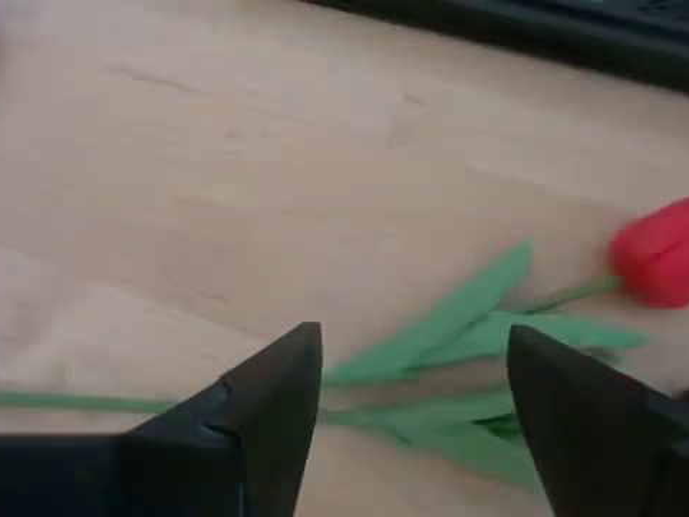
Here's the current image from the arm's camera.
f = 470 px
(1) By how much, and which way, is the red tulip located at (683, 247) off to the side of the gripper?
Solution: 0.097 m right
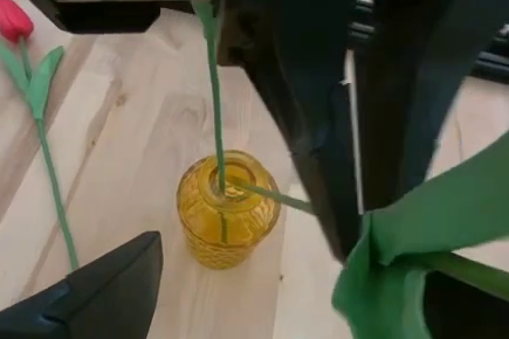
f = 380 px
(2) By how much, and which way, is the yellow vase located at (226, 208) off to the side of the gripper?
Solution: 0.017 m left
